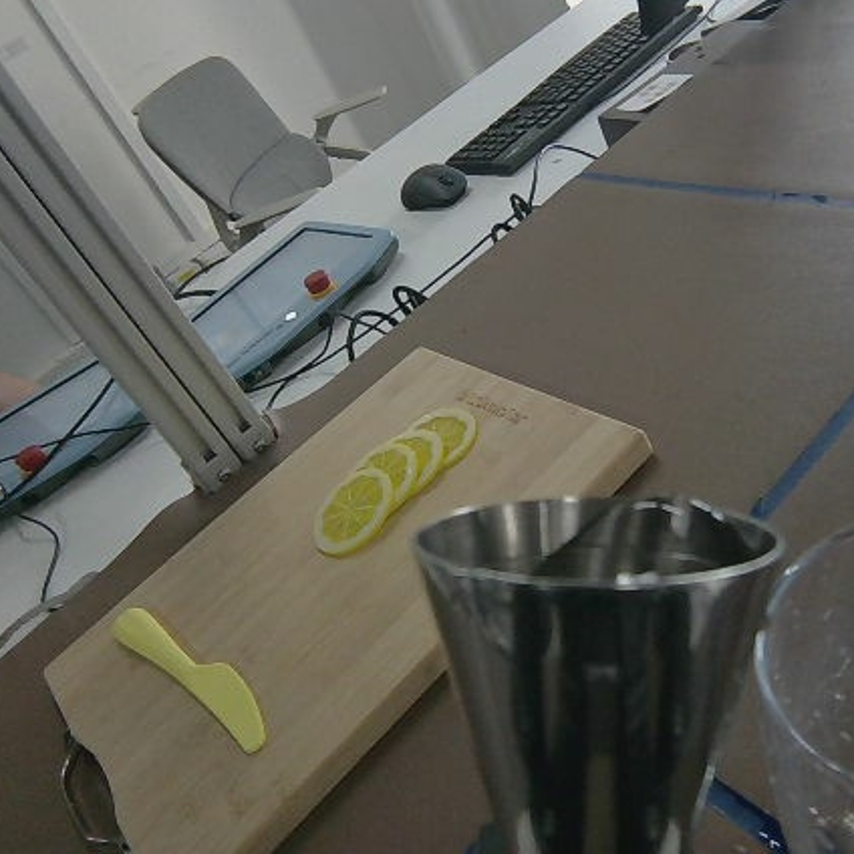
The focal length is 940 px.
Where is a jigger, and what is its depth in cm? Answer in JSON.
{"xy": [601, 617], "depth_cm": 15.9}
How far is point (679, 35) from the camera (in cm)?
135.7
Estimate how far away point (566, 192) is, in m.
0.855
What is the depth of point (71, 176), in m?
0.580
